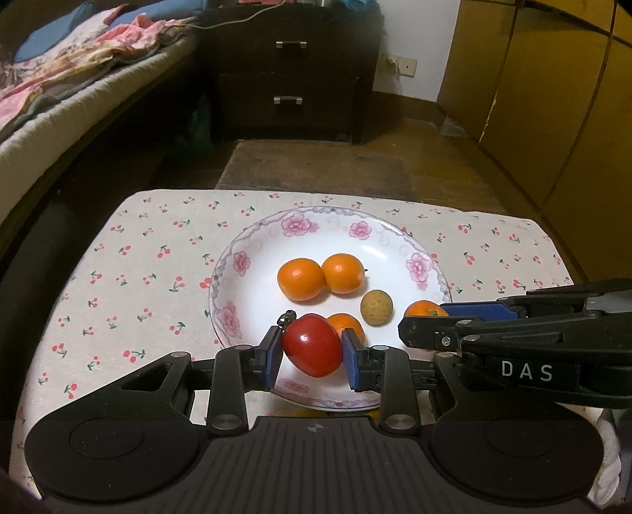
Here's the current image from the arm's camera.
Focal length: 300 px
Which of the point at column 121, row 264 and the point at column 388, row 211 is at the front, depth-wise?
the point at column 121, row 264
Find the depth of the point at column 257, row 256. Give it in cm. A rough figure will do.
around 25cm
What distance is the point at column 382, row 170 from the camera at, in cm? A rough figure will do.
around 42cm
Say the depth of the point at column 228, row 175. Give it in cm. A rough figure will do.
around 38cm
